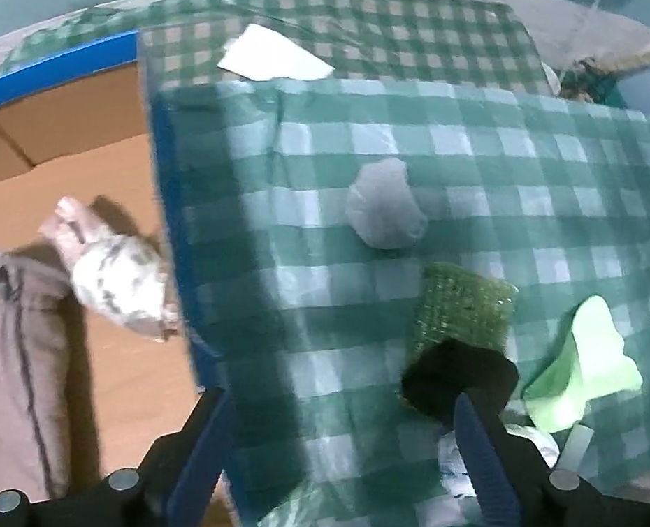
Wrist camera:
I'd like to know the distance between the green checked tablecloth @ (520, 176) and the spot at (409, 248). Use mm. Tell me briefly.
Close to 134 mm.
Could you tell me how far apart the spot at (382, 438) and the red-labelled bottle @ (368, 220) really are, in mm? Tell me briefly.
This photo doesn't show any red-labelled bottle.
What is the direct line distance between the spot at (518, 507) and the spot at (289, 463), in mm? Tell me briefly.
approx 228 mm
Find the grey-beige garment and give the pixel.
(10, 358)
